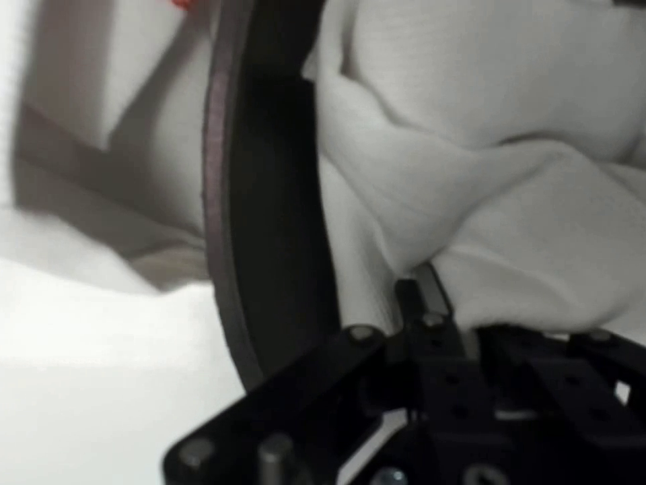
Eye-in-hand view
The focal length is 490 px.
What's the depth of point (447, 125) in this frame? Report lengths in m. About 0.125m.
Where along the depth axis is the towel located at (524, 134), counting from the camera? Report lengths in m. 0.127m from the camera.
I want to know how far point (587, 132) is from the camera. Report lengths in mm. Its depth is about 127mm.
